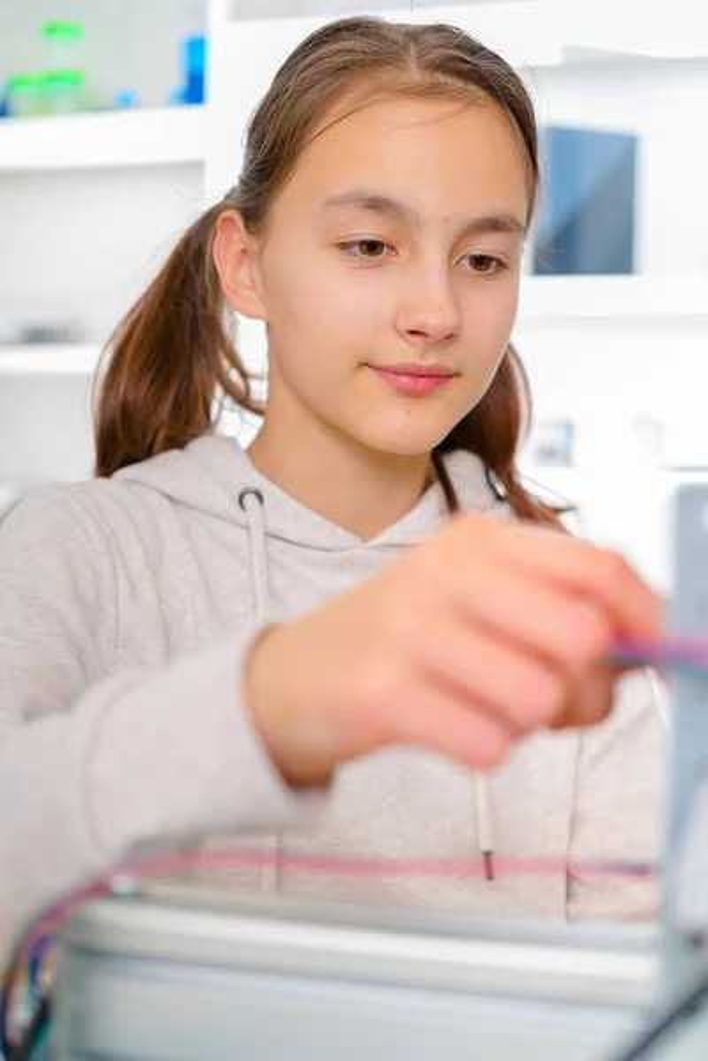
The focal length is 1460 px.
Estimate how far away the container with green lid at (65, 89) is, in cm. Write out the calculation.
Edges: (62, 69), (62, 113)
True span ≈ 7.9 cm
Span in pixels = 113 - 69 = 44 px
Depth = focal length × true span / span in pixels = 1460 × 7.9 / 44 = 262.1 cm
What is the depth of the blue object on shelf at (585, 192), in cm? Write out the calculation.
Edges: (585, 128), (585, 275)
True span ≈ 22.7 cm
Span in pixels = 275 - 128 = 147 px
Depth = focal length × true span / span in pixels = 1460 × 22.7 / 147 = 225.5 cm
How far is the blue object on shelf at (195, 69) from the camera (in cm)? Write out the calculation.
Edges: (194, 34), (194, 104)
True span ≈ 12.2 cm
Span in pixels = 104 - 34 = 70 px
Depth = focal length × true span / span in pixels = 1460 × 12.2 / 70 = 254.5 cm
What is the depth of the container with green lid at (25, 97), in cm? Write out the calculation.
Edges: (22, 73), (22, 116)
True span ≈ 7.8 cm
Span in pixels = 116 - 73 = 43 px
Depth = focal length × true span / span in pixels = 1460 × 7.8 / 43 = 264.8 cm
